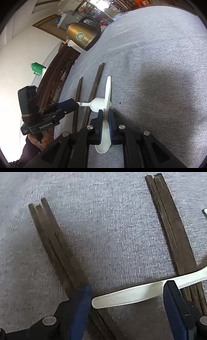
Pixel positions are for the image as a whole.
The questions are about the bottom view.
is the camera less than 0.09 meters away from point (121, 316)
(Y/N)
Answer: N
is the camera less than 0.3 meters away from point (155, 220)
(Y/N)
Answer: Y
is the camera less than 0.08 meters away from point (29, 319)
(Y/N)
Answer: N
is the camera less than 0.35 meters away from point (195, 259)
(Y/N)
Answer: Y
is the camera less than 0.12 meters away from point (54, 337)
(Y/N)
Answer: Y
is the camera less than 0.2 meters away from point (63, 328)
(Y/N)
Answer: Y
